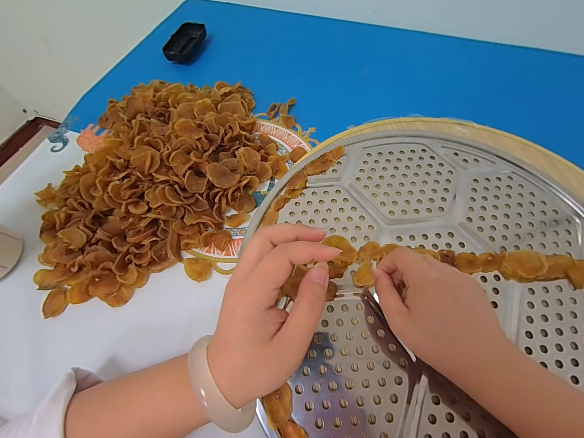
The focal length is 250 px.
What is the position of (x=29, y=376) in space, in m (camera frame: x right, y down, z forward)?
(-0.276, 0.166, 0.266)

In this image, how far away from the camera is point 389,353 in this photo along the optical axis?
261 millimetres

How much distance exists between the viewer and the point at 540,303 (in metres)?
0.28

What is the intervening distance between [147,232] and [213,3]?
61.6cm

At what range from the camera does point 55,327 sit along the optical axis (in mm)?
283

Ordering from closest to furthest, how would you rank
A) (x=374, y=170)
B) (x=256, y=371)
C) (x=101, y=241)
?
(x=256, y=371) < (x=101, y=241) < (x=374, y=170)

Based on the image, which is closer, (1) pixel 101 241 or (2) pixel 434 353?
(2) pixel 434 353

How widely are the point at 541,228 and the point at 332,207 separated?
0.850 feet

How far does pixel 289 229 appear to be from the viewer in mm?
196

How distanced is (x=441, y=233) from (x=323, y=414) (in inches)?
9.47

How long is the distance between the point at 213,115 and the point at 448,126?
1.201 ft

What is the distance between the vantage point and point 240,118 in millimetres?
397

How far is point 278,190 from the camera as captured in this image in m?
0.35

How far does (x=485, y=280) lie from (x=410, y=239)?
0.09 meters

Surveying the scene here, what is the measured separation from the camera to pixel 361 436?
0.23 metres

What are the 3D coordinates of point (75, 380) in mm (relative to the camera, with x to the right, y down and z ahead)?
(-198, 148, 232)

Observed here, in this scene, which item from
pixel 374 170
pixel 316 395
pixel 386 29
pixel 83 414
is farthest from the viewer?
pixel 386 29

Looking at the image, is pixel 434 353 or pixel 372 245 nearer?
pixel 434 353

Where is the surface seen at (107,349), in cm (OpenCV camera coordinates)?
(-20.2, 14.3, 27.8)

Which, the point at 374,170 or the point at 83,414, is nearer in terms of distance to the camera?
the point at 83,414

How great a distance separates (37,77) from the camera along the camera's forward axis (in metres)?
1.28

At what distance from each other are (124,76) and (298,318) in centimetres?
53.9

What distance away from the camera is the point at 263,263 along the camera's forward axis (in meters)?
0.18
